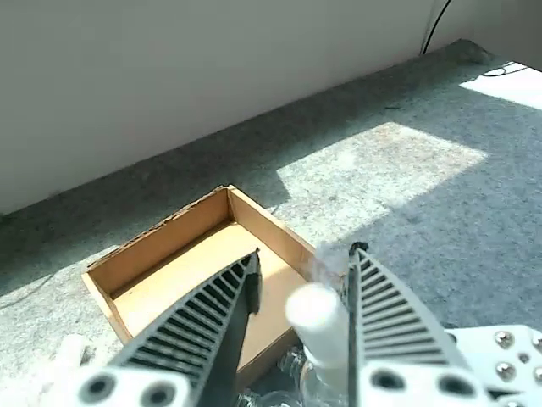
- What's the distance from my viewpoint to the spot at (x=488, y=186)?
- ~41 cm
- Does the camera see the spot at (x=384, y=356) at a greater distance than the spot at (x=69, y=365)?
- no
- Find which of the spot at (x=261, y=69) and the spot at (x=472, y=342) lies farther from the camera.
- the spot at (x=261, y=69)
